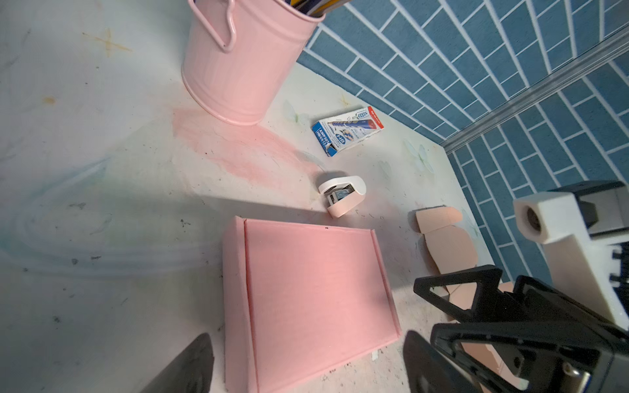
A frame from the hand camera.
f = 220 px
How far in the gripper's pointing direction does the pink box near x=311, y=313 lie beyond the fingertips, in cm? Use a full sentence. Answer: For the fingertips to be even with the pink box near x=311, y=313, the arm must advance 5.4 cm.
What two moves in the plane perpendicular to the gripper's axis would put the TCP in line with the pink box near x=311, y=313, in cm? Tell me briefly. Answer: Move the gripper 0.5 cm right and 4.6 cm down.
